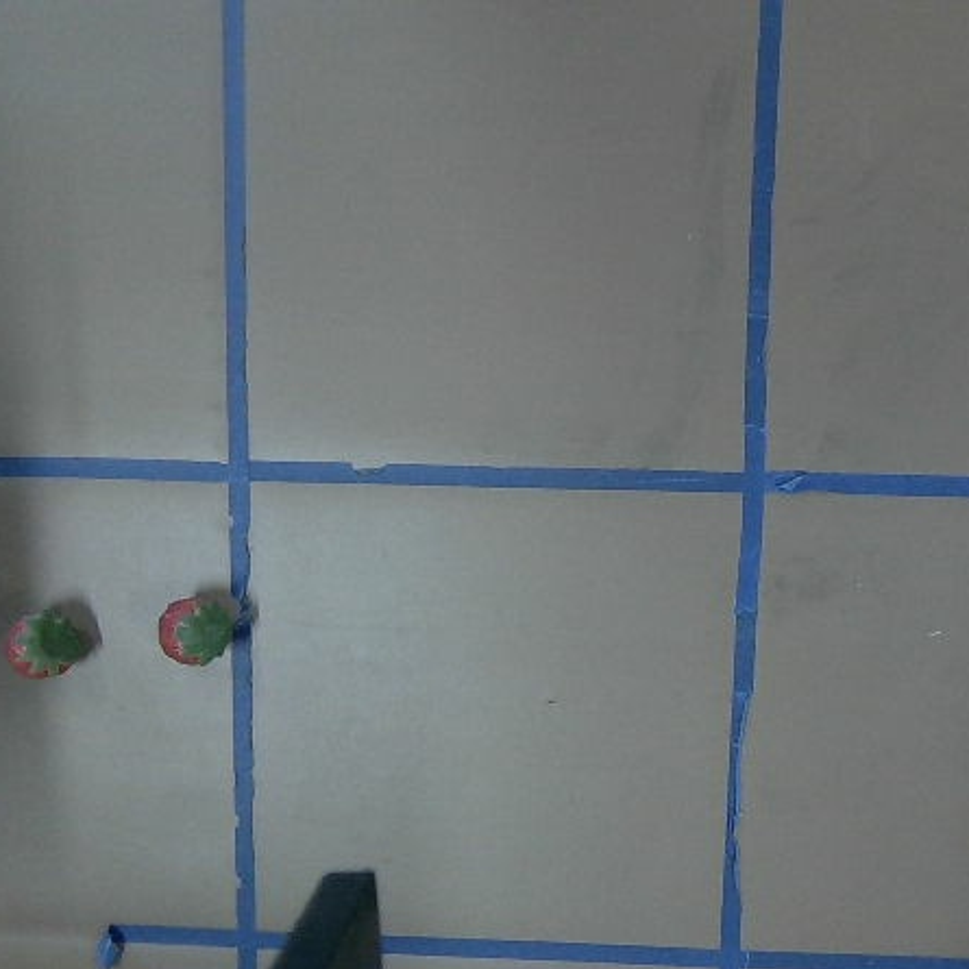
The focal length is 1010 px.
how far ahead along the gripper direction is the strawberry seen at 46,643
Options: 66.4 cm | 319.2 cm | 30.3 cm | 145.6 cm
30.3 cm
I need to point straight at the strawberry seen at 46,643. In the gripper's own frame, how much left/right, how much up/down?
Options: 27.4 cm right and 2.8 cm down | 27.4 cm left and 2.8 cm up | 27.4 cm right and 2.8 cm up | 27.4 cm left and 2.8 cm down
27.4 cm left and 2.8 cm down
